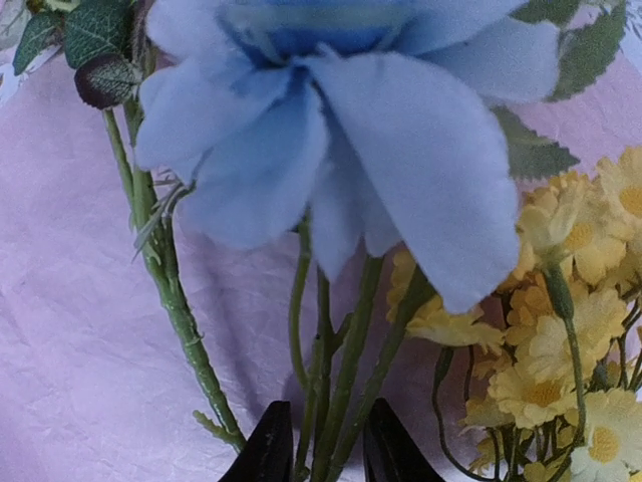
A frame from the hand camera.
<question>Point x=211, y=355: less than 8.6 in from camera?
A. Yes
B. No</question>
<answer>A. Yes</answer>
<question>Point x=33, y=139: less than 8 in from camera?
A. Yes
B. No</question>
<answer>A. Yes</answer>
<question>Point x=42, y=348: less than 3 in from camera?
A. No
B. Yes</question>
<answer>A. No</answer>
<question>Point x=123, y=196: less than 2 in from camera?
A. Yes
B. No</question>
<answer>B. No</answer>
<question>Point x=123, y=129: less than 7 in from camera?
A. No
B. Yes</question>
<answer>B. Yes</answer>
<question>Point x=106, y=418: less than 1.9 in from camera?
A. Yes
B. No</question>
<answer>B. No</answer>
